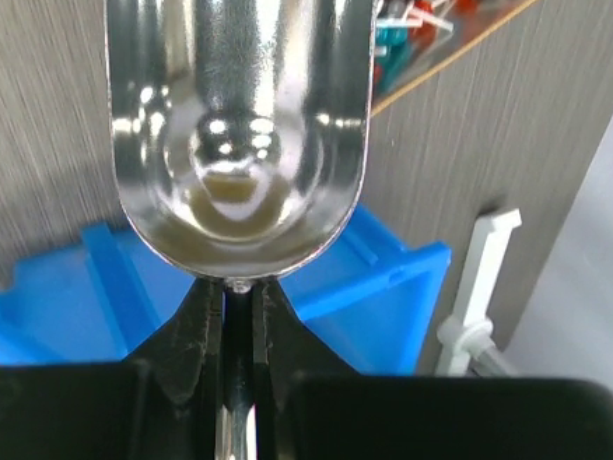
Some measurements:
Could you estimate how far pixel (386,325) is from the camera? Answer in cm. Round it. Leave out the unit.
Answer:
37
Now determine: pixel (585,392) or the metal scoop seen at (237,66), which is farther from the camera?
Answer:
metal scoop seen at (237,66)
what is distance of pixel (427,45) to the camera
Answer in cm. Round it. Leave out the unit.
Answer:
33
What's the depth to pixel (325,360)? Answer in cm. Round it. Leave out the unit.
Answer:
9
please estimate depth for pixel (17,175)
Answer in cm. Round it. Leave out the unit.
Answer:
27
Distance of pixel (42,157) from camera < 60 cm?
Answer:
yes
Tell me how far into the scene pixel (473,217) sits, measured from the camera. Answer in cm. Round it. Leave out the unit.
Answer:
52
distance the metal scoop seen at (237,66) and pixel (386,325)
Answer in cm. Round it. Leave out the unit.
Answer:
28
